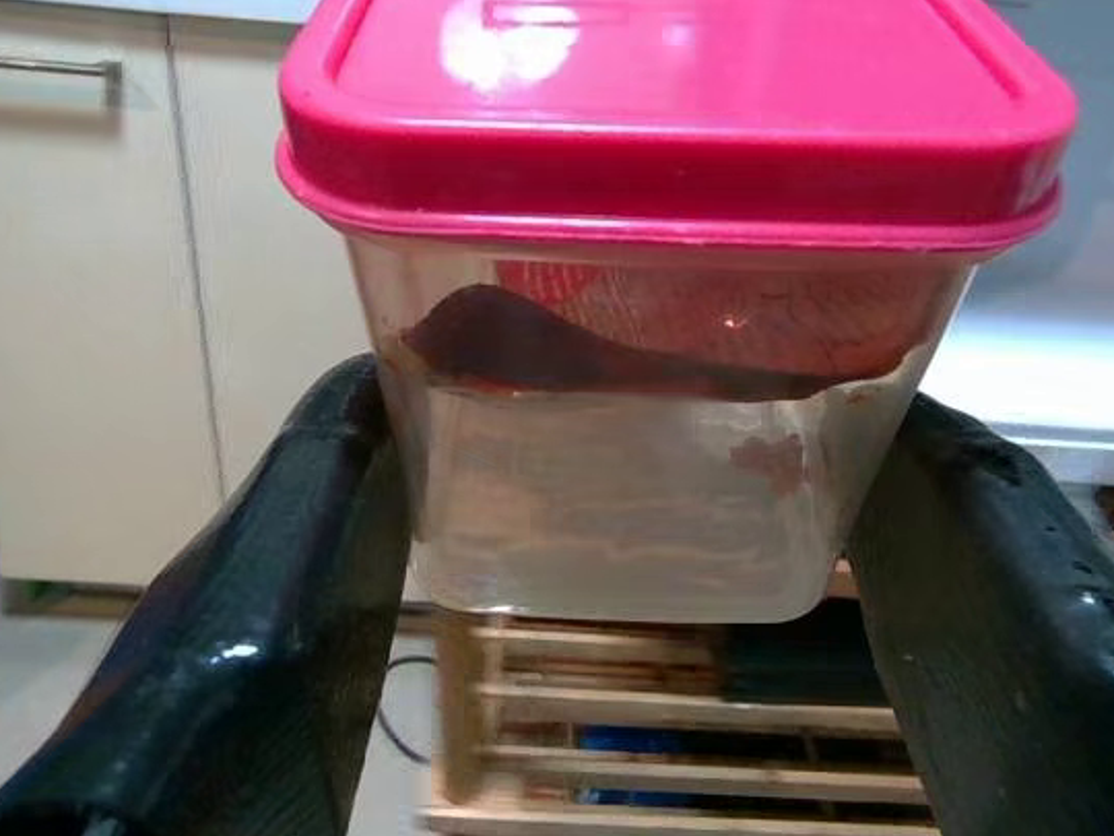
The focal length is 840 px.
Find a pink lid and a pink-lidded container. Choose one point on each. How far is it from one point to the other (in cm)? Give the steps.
Pink lid: at (560, 52), depth ≈ 6.7 cm
Pink-lidded container: at (671, 147), depth ≈ 5.6 cm
Offset across the image ≈ 1.2 cm
Depth offset = 6.7 − 5.6 = 1.1 cm
Distance = √(offset across the image² + depth offset²) = √(1.2² + 1.1²) = 1.6 cm
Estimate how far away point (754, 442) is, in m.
0.081
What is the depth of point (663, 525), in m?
0.093
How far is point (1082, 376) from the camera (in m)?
0.476
